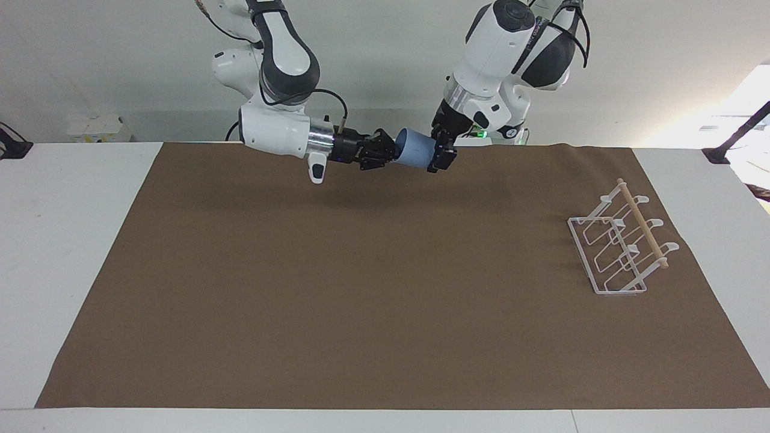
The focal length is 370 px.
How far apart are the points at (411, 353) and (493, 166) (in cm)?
65.1
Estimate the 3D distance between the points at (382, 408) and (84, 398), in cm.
62.6
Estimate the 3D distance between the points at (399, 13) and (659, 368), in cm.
146.4
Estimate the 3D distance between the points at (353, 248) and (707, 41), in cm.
187.9
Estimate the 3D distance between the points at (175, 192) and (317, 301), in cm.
57.3
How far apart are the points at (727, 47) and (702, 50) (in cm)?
10.7
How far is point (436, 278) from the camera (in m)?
0.962
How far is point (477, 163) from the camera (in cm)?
120.1
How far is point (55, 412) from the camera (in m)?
0.767
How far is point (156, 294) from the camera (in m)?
0.921
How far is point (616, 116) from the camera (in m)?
1.996
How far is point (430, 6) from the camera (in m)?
1.486
